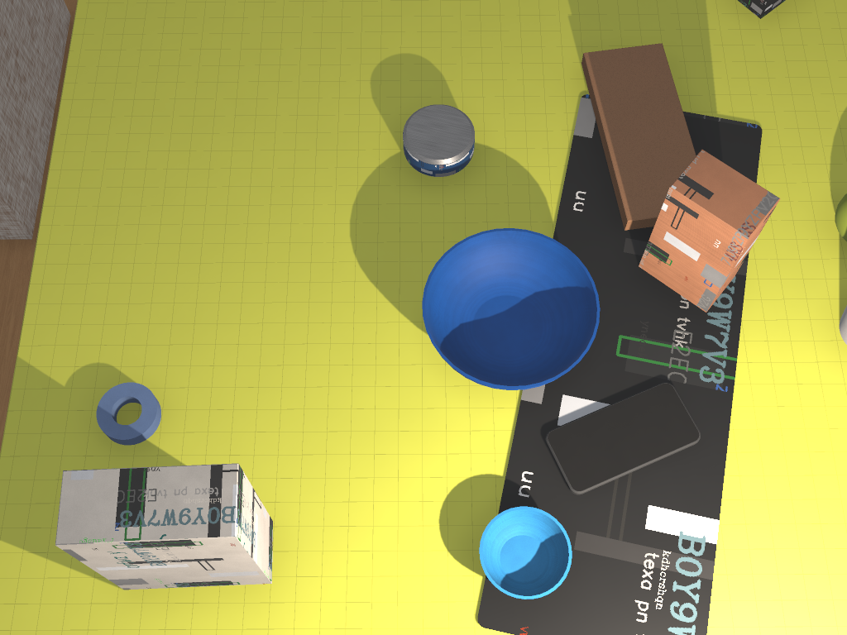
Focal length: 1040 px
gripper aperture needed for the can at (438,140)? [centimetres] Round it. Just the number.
8
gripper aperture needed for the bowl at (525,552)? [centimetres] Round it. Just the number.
9
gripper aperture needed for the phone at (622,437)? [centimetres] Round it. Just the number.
7
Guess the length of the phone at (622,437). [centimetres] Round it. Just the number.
15
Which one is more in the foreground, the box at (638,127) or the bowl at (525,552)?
bowl
